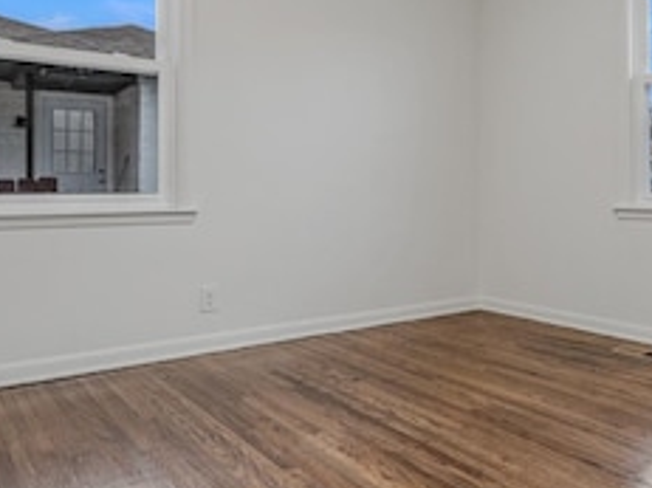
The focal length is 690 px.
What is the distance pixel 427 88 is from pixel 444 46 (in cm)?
34

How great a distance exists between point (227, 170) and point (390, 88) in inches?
48.2

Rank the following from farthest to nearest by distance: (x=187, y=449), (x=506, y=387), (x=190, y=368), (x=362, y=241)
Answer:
(x=362, y=241)
(x=190, y=368)
(x=506, y=387)
(x=187, y=449)

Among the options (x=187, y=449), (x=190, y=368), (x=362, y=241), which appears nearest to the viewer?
(x=187, y=449)

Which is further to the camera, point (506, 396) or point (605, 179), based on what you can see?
point (605, 179)

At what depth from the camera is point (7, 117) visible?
3.36 metres

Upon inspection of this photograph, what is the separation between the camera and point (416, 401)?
2.79 meters

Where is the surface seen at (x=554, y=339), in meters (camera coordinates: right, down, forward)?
(1.32, 0.54, 3.74)

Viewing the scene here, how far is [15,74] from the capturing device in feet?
11.0

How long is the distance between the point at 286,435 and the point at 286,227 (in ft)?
5.66

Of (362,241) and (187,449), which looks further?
(362,241)

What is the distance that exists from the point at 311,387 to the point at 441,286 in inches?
72.4

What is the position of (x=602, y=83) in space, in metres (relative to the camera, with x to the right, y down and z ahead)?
(1.65, -0.95, 3.78)

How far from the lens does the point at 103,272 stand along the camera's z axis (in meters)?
3.58

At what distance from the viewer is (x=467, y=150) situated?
4711mm

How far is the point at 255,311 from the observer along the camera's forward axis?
13.0 ft

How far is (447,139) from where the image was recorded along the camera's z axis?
4.63 metres

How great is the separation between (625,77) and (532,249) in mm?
1265

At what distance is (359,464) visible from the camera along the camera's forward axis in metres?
2.21

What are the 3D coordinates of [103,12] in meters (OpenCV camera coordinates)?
(-1.01, -1.13, 3.55)

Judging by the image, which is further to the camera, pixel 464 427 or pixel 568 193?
pixel 568 193

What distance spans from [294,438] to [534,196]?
8.33 feet

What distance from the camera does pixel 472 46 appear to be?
15.4 feet
